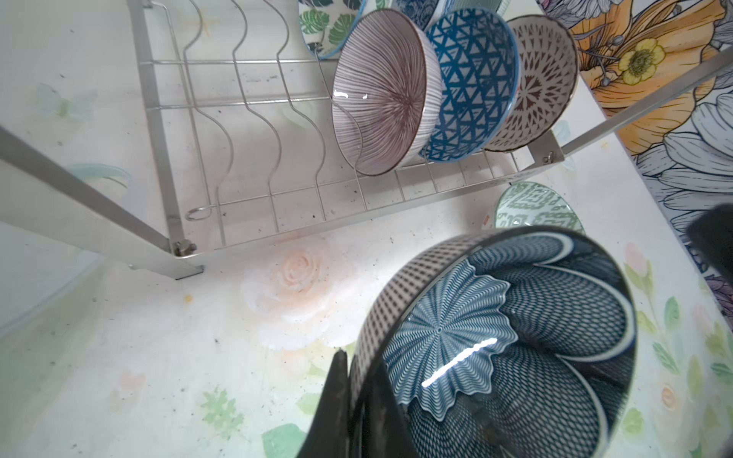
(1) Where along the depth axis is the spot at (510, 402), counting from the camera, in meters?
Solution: 0.118 m
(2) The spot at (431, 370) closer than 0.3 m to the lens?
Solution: yes
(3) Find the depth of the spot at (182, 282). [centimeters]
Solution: 20.7 cm
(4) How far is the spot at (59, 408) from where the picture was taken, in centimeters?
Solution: 16.9 cm
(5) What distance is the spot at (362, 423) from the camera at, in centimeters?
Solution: 6.8 cm
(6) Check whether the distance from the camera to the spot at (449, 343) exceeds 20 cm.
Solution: no
